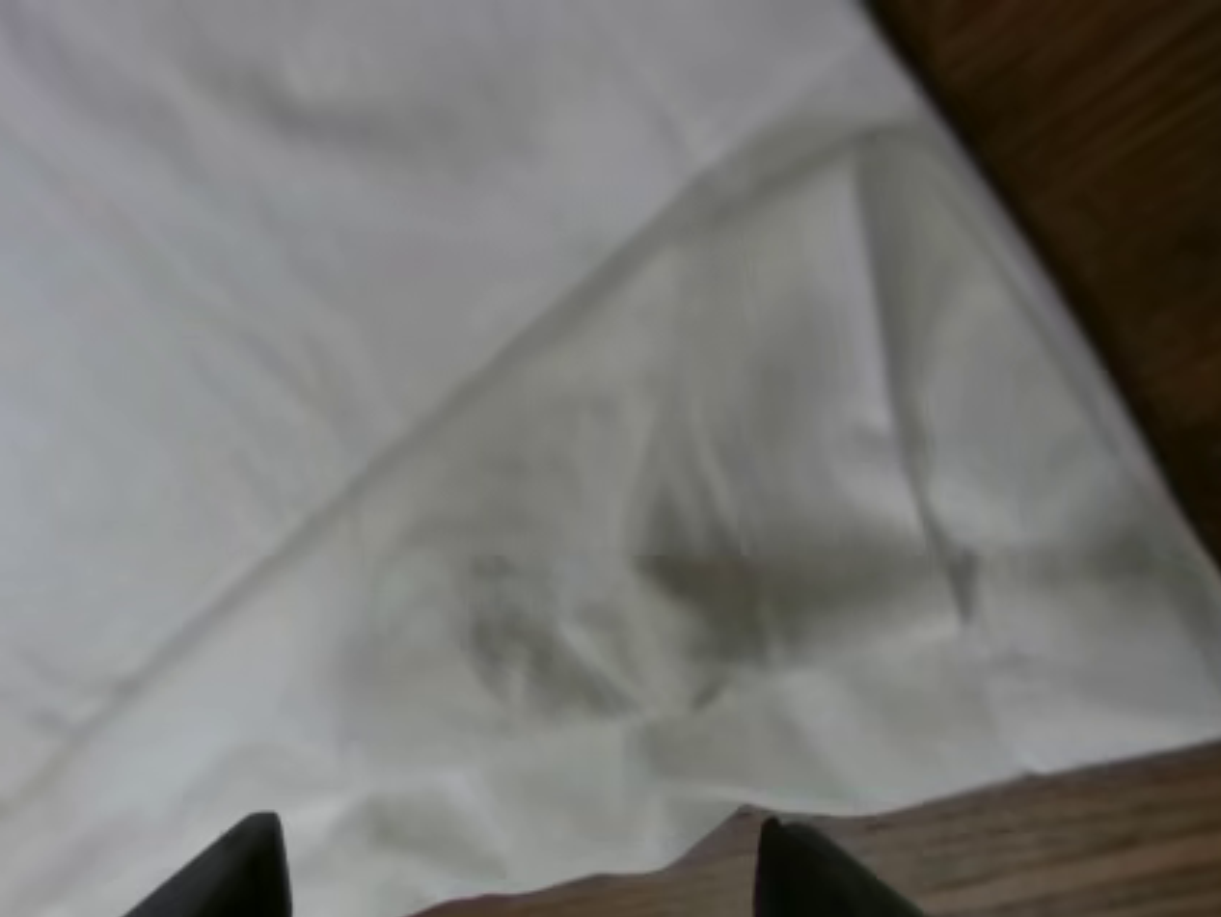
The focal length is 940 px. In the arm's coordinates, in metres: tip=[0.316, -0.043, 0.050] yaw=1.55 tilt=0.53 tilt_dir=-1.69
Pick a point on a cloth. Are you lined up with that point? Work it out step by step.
Cloth: at (383, 418)
Spot straight below the gripper: (758, 607)
Offset right in the image ≈ -0.075 m
Offset up in the image ≈ 0.019 m
Image right, in the arm's axes = (cos(yaw), sin(yaw)) = (cos(1.55), sin(1.55)) = (0.021, 1.000)
Image up, in the arm's axes = (-sin(yaw), cos(yaw)) = (-1.000, 0.021)
Move = offset right · image right + offset up · image up = -0.075 · (0.021, 1.000) + 0.019 · (-1.000, 0.021) = (-0.021, -0.075) m
Target = tip + move = (0.316, -0.043) + (-0.021, -0.075) = (0.295, -0.118) m
Length of the move = √((-0.021)² + (-0.075)²) = 0.078 m
Lined up (within 0.02 m)? 0.078 ≥ 0.02, so no
